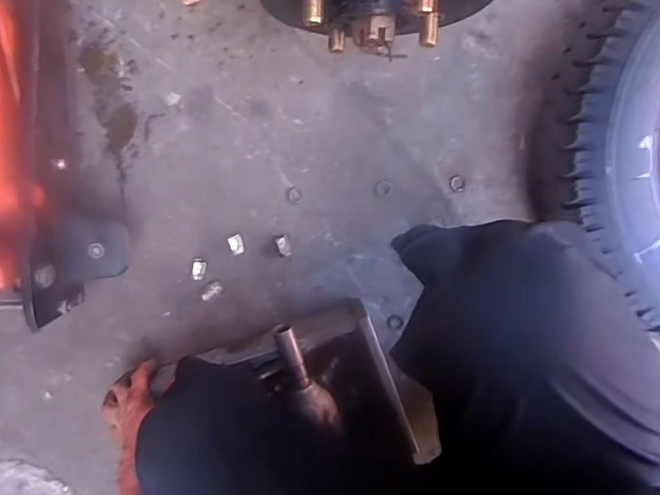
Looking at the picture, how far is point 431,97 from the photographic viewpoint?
0.624 m

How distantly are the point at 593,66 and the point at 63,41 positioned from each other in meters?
0.580

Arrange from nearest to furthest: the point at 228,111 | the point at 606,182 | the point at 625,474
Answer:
the point at 625,474, the point at 606,182, the point at 228,111

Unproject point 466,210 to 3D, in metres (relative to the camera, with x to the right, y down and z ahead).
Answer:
(0.177, -0.048, 0.654)

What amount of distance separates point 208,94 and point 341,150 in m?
0.183

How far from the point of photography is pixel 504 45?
0.625 metres

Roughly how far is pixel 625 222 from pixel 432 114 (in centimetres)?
24.6

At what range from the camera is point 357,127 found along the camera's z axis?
632 mm

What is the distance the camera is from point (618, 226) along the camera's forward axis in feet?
1.805

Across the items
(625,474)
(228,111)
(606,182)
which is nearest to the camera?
(625,474)

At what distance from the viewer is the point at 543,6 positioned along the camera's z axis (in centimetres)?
62.5

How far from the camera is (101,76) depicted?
587mm

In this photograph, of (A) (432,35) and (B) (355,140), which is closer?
(A) (432,35)

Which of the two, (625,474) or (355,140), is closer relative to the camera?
(625,474)

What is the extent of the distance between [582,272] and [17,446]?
775 mm

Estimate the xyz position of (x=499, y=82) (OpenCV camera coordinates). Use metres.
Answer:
(0.211, -0.207, 0.631)

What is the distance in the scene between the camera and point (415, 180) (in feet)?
2.119

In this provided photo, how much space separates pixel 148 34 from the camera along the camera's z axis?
22.99 inches

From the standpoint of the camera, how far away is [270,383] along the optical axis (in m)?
0.652

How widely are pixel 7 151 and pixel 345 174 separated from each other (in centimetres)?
39.0

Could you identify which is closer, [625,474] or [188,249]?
[625,474]

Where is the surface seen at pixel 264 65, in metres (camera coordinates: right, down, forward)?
(-0.083, -0.230, 0.605)

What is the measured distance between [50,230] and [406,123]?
444mm
